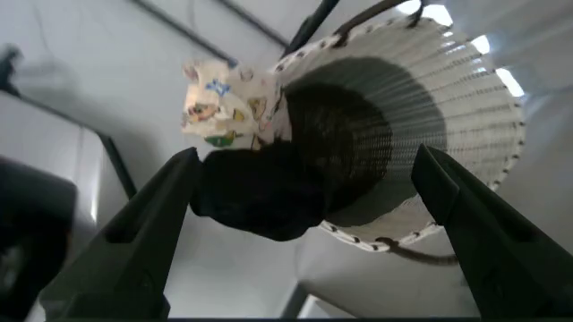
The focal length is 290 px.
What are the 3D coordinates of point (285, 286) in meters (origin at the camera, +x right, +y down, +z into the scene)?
(-0.001, 0.347, 0.794)

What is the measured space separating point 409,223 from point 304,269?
1.452 feet

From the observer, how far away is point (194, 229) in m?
0.74

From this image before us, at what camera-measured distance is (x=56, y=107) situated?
2.234ft

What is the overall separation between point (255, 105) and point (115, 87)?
0.57 meters

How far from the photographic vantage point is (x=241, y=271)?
0.76m

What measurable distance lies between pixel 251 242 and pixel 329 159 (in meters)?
0.33

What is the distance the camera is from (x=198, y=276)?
0.73 m

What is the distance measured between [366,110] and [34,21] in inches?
33.22

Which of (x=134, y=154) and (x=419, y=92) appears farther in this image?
(x=134, y=154)

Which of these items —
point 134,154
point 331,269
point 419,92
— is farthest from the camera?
point 331,269

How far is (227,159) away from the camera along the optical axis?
0.34m

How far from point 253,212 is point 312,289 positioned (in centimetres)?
58.7

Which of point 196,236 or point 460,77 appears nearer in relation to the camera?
point 460,77

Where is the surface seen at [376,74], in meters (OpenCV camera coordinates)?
(0.194, -0.184, 0.620)

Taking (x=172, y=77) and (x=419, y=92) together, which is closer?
(x=419, y=92)

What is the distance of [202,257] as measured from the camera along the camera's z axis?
73.6 centimetres

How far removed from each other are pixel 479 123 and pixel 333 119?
1.221 ft

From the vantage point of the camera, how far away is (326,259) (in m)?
0.84

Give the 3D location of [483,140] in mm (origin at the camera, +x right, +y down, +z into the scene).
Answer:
(384, -38, 561)

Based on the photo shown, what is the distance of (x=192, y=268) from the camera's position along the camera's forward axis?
2.389 ft

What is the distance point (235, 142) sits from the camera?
33.9 cm

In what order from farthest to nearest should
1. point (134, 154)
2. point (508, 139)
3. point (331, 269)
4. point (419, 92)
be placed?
point (331, 269) → point (134, 154) → point (419, 92) → point (508, 139)
